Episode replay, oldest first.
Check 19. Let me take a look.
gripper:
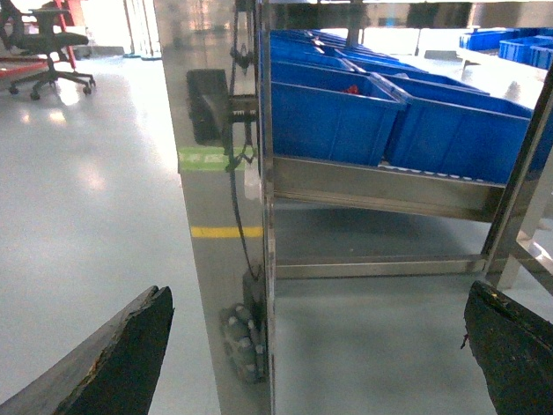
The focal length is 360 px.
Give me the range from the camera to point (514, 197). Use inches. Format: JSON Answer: {"estimate_in": 31.2}
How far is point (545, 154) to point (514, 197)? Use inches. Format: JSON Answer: {"estimate_in": 4.9}
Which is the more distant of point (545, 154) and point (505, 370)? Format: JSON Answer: {"estimate": "point (545, 154)"}
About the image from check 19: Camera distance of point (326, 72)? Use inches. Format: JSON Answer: {"estimate_in": 42.5}
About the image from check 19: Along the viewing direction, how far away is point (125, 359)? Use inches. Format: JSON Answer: {"estimate_in": 3.0}
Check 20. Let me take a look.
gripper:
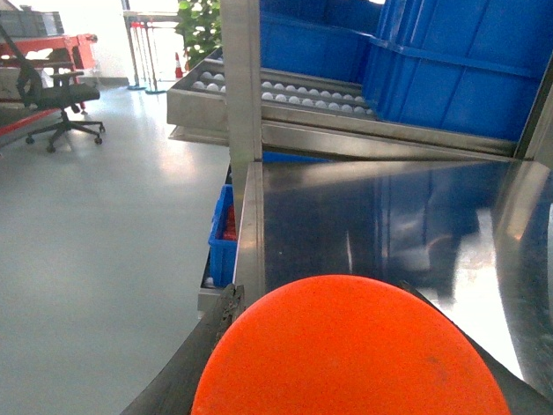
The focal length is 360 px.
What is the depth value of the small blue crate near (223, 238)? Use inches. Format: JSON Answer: {"estimate_in": 41.8}
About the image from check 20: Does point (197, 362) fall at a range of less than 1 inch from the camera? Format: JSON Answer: {"estimate": false}
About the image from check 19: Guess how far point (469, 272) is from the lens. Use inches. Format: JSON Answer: {"estimate_in": 38.4}
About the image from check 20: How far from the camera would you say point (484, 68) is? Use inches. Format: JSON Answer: {"estimate_in": 28.9}
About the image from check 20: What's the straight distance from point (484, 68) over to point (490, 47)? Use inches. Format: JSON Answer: {"estimate_in": 1.7}
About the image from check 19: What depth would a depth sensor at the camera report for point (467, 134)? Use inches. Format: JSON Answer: {"estimate_in": 33.6}
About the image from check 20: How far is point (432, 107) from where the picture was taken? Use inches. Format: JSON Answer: {"estimate_in": 31.3}
